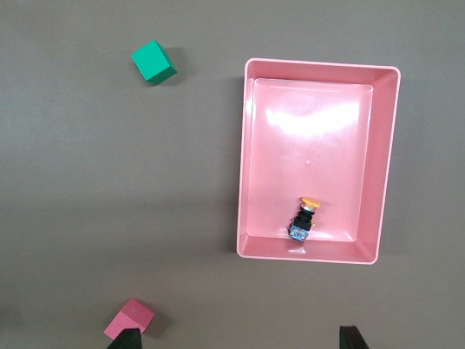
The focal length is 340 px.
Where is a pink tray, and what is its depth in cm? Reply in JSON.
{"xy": [317, 129], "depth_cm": 62.6}
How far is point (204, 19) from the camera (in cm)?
58.9
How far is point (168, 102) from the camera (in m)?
0.620
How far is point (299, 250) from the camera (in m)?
0.615
